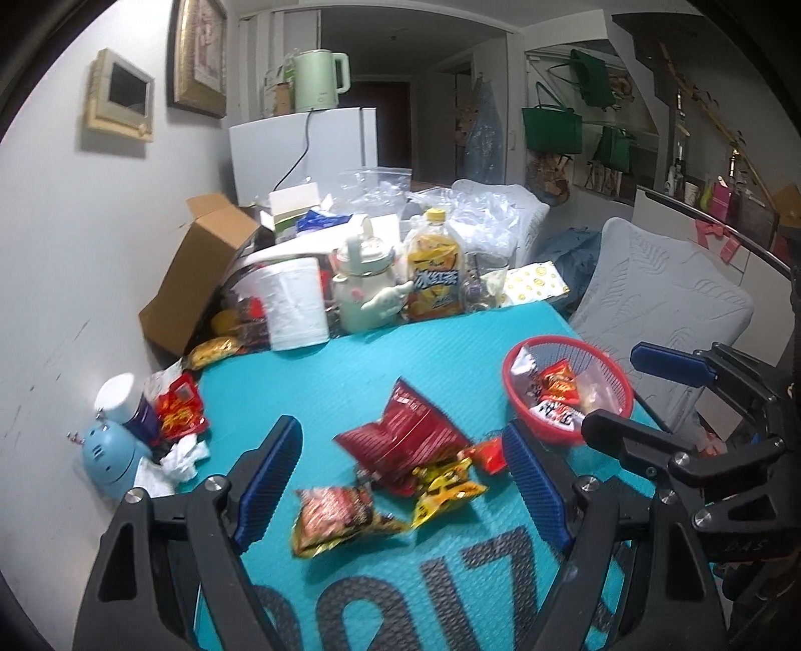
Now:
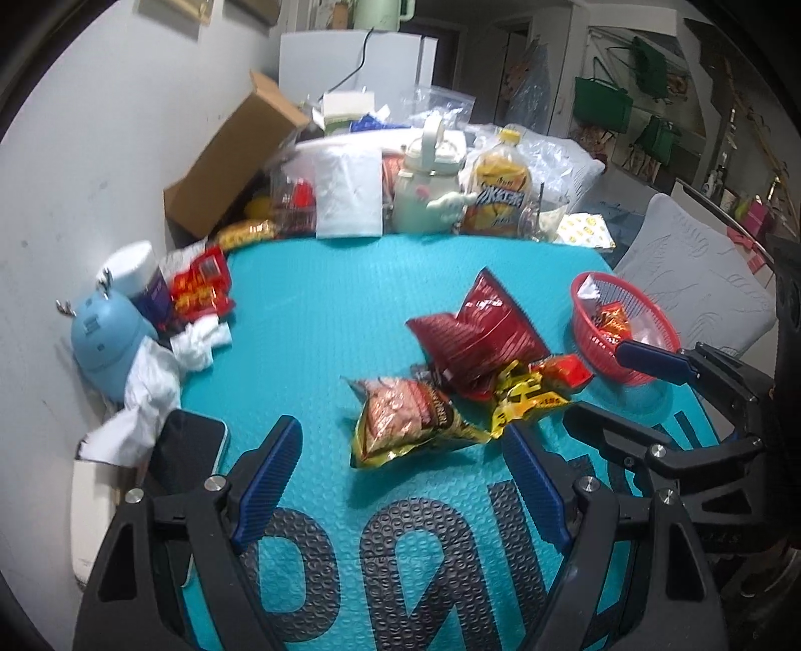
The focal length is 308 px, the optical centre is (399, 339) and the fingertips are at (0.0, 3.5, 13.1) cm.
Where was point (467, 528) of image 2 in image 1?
[401, 598]
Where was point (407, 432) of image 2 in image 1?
[332, 531]
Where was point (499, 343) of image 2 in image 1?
[413, 447]
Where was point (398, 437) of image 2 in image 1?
[325, 535]
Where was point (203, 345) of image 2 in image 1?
[187, 461]
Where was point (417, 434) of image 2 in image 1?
[341, 532]
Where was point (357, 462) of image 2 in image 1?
[296, 555]
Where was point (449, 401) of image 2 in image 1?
[369, 503]
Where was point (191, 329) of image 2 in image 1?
[176, 449]
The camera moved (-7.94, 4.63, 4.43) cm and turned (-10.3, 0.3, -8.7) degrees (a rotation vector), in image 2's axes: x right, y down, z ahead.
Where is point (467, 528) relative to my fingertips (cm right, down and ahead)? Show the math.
In image 1: (401, 598)
Lens distortion: too large to triangulate
Estimated depth ≈ 18.9 cm
Right of the camera ≈ 4.9 cm
Down from the camera ≈ 13.7 cm
Offset = (right, down, depth) - fingertips = (4.9, 13.7, 18.9) - (0.0, 3.5, 13.1) = (4.9, 10.2, 5.8) cm
Would the fingertips close on that exact spot? no
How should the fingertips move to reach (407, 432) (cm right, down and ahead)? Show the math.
In image 1: (332, 531)
Lens distortion: too large to triangulate
Estimated depth ≈ 18.7 cm
Right of the camera ≈ 0.5 cm
Down from the camera ≈ 5.8 cm
Offset = (right, down, depth) - fingertips = (0.5, 5.8, 18.7) - (0.0, 3.5, 13.1) = (0.5, 2.3, 5.6) cm
Would the fingertips close on that exact spot? no
